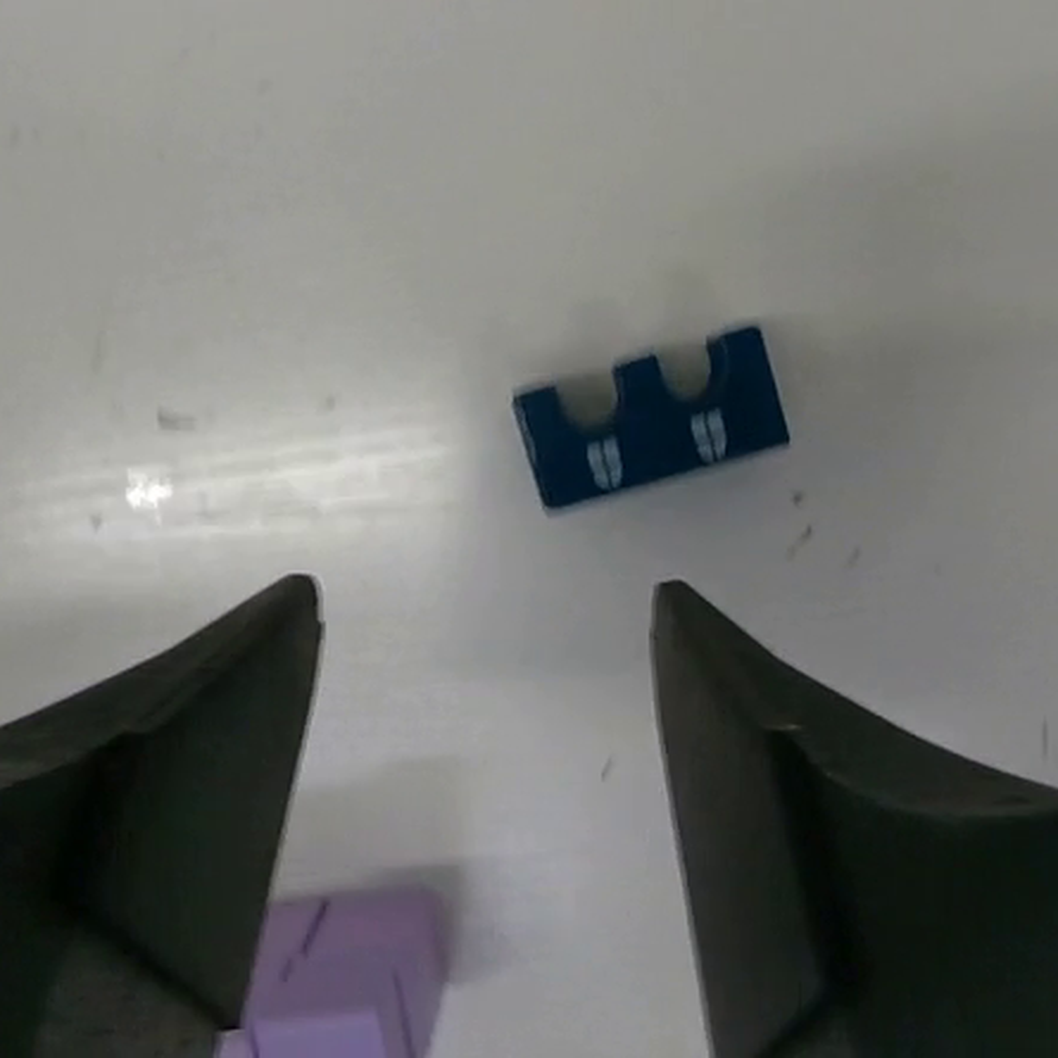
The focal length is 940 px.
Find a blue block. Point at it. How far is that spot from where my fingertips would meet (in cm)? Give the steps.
Where the fingertips would meet: pixel (481, 600), depth ≈ 14.9 cm
Blue block: pixel (652, 417), depth ≈ 21.5 cm
Ahead = object depth − fingertip depth = 21.5 − 14.9 = 6.6 cm
Right of the fingertips ≈ 3.7 cm
Down from the fingertips ≈ -3.4 cm
Distance = √(ahead² + right² + down²) = √(6.6² + 3.7² + (-3.4)²) = 8.3 cm
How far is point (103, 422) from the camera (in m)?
0.26
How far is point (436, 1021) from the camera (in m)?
0.25
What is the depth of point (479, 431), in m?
0.25
